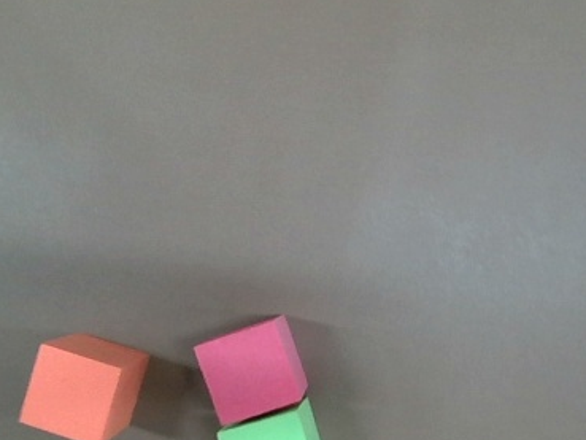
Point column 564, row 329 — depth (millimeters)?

450 millimeters

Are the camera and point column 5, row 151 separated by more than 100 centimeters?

no

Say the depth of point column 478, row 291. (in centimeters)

46.0 centimeters

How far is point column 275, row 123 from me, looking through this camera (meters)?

0.487 meters

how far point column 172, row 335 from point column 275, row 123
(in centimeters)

18.4 centimeters

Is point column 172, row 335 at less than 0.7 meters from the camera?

yes

